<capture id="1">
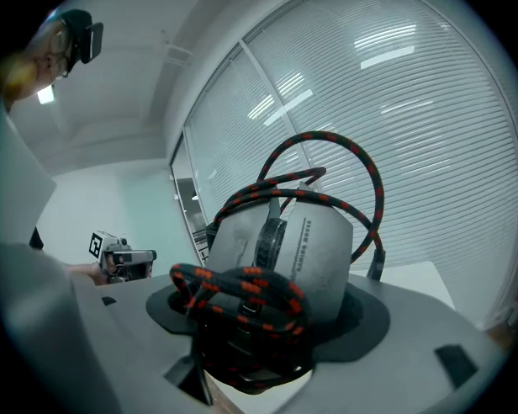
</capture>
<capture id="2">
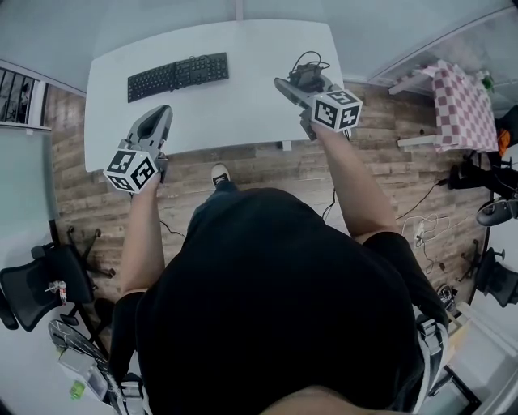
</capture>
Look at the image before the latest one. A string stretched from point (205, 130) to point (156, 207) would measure 1710 mm.
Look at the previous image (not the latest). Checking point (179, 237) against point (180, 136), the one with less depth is point (180, 136).
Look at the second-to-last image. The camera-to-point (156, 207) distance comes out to 1939 mm.
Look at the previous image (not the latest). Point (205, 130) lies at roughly 1142 mm from the camera.
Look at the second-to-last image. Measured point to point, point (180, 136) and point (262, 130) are 1545 mm apart.
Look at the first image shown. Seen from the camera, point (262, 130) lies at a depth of 726 mm.
